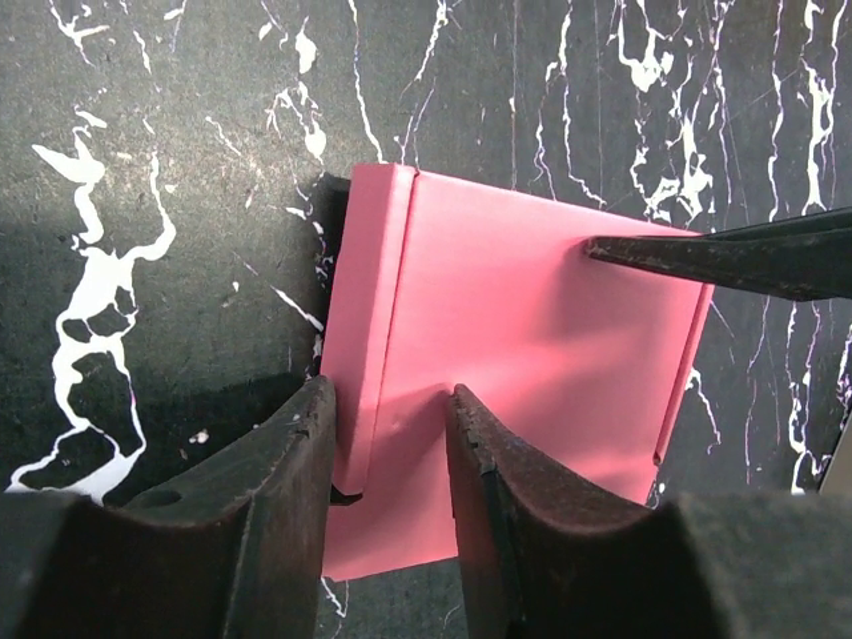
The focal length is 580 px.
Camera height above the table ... 146mm.
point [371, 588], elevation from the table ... 0mm.
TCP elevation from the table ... 20mm.
